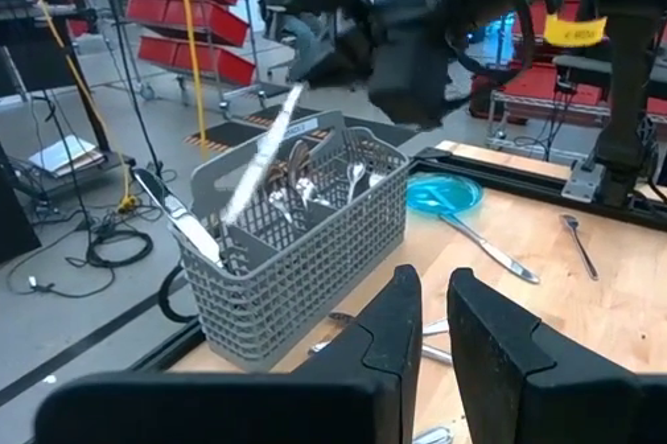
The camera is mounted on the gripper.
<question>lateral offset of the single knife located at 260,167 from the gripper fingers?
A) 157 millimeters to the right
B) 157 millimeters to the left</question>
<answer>B) 157 millimeters to the left</answer>
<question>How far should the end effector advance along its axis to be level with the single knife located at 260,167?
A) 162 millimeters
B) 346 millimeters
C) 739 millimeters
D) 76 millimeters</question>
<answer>B) 346 millimeters</answer>
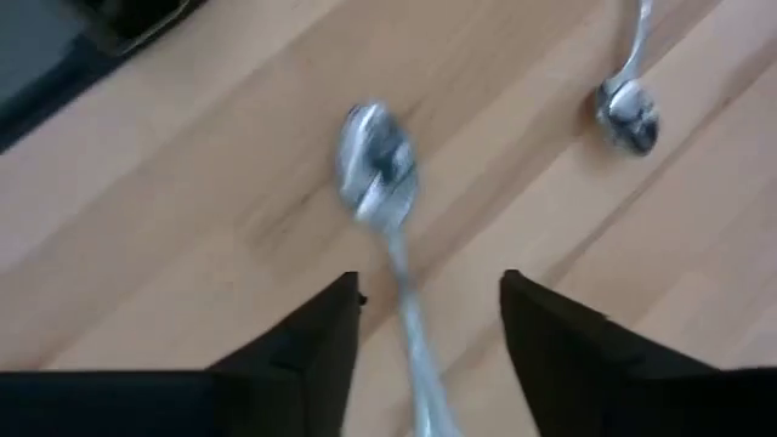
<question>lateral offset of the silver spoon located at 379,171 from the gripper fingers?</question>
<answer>16 millimeters to the left.</answer>
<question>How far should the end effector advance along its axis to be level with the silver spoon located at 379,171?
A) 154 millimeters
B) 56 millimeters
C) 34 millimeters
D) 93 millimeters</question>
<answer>D) 93 millimeters</answer>
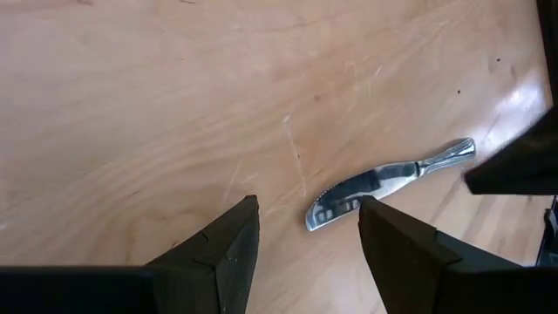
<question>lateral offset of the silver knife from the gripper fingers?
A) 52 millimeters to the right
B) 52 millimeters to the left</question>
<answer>A) 52 millimeters to the right</answer>
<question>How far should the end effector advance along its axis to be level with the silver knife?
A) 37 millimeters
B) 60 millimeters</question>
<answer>B) 60 millimeters</answer>
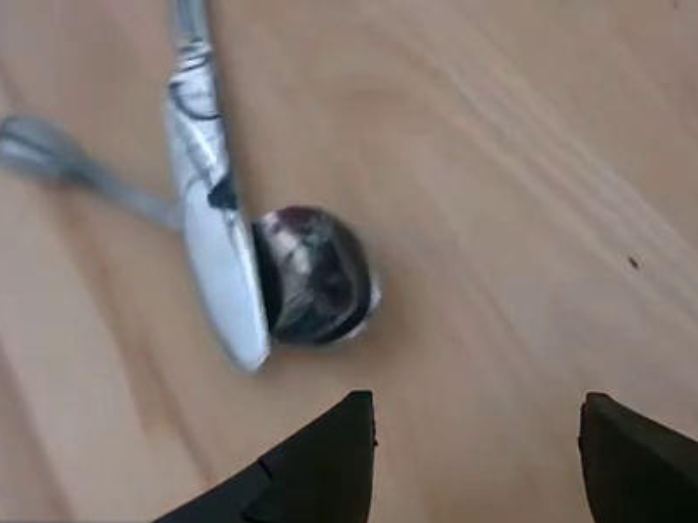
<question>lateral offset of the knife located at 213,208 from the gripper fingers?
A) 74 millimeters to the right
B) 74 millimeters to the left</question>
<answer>B) 74 millimeters to the left</answer>
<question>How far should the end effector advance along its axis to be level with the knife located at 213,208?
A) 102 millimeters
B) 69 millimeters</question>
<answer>B) 69 millimeters</answer>
